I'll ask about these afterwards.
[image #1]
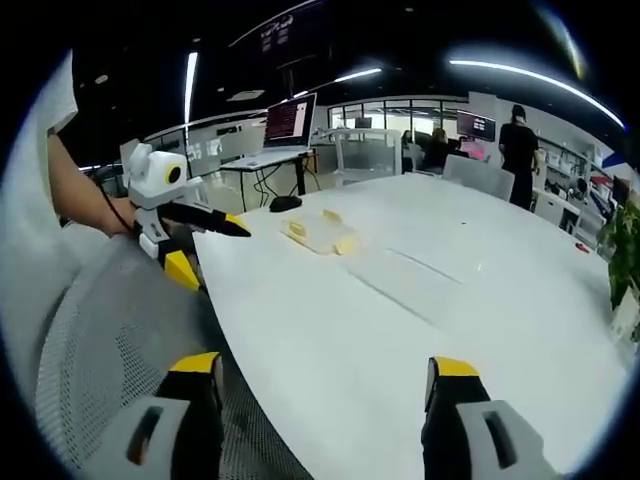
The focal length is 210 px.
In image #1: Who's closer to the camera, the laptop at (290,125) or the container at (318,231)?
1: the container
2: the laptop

1: the container

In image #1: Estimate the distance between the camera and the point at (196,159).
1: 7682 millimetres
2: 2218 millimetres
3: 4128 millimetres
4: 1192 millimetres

3: 4128 millimetres

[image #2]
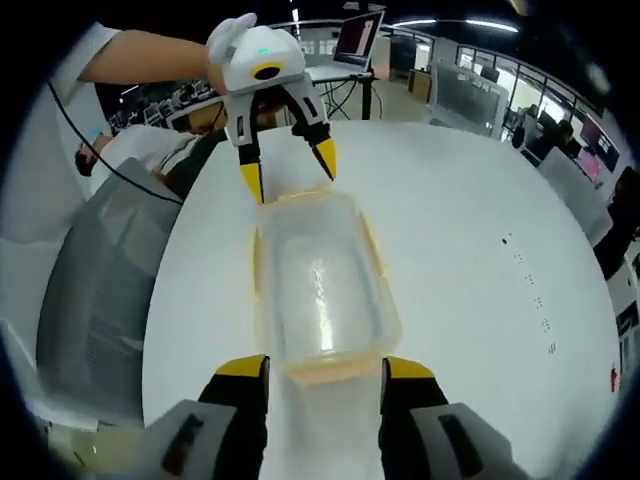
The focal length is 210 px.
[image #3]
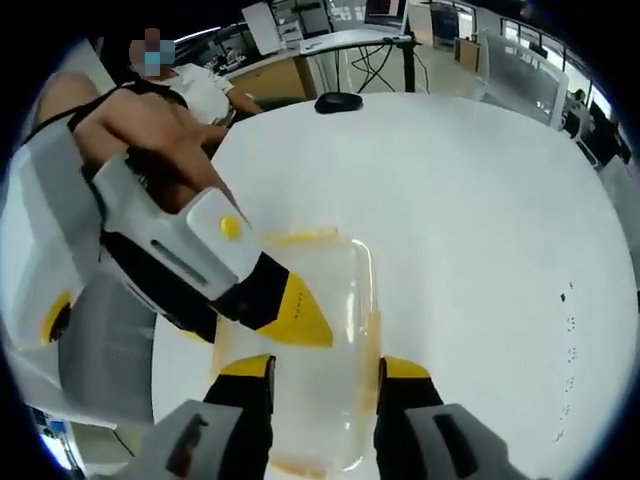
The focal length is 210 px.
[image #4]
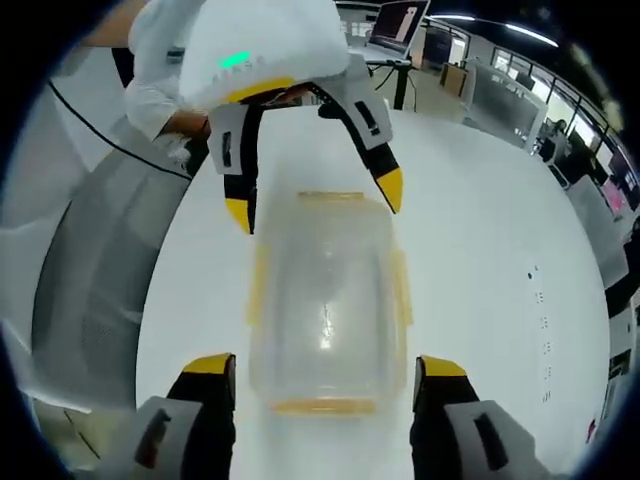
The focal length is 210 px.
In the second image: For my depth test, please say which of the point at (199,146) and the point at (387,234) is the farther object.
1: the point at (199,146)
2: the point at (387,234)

1: the point at (199,146)

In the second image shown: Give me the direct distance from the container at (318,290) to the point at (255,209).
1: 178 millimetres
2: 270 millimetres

1: 178 millimetres

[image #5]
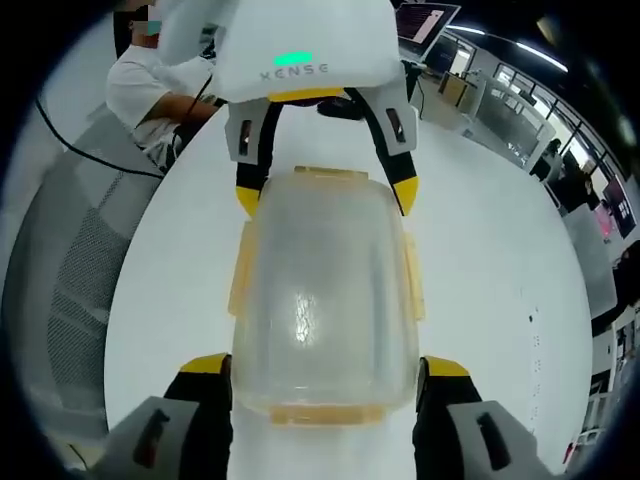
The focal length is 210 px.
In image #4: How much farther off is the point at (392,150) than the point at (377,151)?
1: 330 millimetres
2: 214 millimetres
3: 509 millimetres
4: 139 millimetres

2: 214 millimetres

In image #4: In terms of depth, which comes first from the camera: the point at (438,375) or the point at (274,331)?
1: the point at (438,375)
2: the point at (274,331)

1: the point at (438,375)

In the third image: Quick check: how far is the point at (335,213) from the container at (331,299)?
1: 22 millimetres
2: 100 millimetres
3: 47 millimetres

2: 100 millimetres

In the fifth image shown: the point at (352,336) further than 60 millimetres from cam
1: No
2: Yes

2: Yes

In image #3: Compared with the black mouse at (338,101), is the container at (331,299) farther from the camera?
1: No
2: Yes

1: No

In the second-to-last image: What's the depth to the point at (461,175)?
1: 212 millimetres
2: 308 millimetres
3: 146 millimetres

2: 308 millimetres

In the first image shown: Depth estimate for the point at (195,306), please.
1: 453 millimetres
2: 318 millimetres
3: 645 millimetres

2: 318 millimetres

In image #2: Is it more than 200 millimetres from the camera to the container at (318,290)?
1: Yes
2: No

1: Yes

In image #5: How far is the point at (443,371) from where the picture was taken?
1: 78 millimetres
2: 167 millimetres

1: 78 millimetres

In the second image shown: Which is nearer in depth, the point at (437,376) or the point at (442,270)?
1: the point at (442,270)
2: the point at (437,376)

2: the point at (437,376)

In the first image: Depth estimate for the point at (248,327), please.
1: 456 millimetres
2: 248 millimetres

2: 248 millimetres

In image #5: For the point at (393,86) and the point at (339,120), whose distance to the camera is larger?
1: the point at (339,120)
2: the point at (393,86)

1: the point at (339,120)

